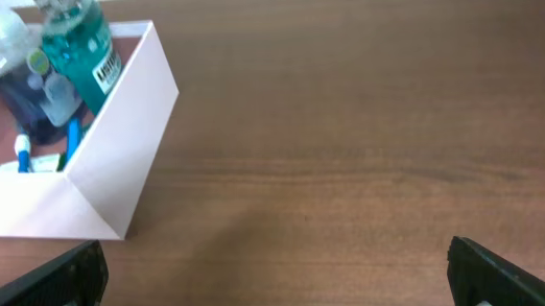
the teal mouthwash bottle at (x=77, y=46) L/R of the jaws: left
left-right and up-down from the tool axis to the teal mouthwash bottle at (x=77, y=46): left 15.2 cm, up 2.4 cm
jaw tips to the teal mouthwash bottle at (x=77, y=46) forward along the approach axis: 19.8 cm
